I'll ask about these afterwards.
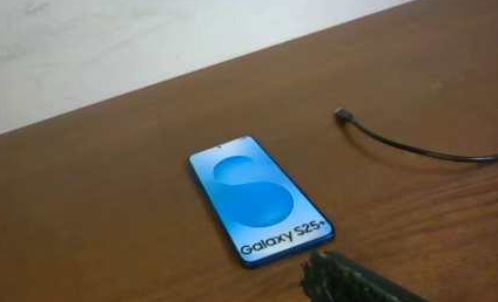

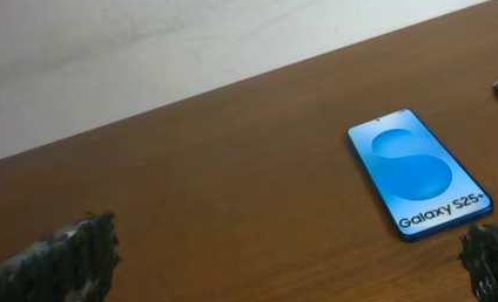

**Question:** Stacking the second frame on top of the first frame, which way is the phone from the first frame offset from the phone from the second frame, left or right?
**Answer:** left

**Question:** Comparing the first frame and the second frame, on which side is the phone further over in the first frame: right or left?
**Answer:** left

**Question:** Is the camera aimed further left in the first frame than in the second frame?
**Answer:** no

